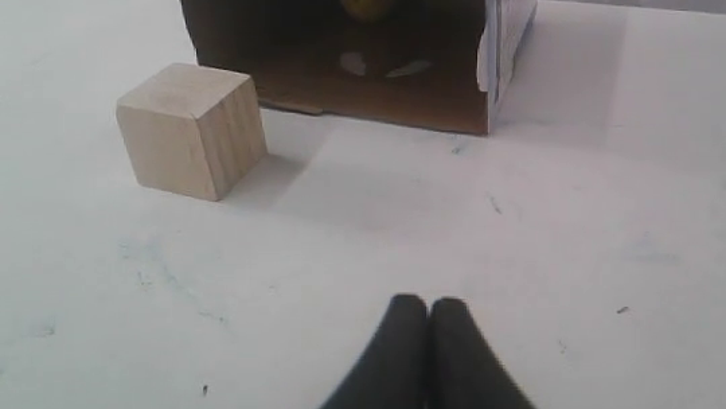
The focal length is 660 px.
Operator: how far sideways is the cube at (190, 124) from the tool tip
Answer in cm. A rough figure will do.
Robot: left: 14
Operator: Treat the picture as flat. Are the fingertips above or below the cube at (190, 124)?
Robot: Below
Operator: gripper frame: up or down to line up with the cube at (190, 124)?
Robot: down
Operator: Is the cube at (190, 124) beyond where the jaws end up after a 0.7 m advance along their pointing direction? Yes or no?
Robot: No
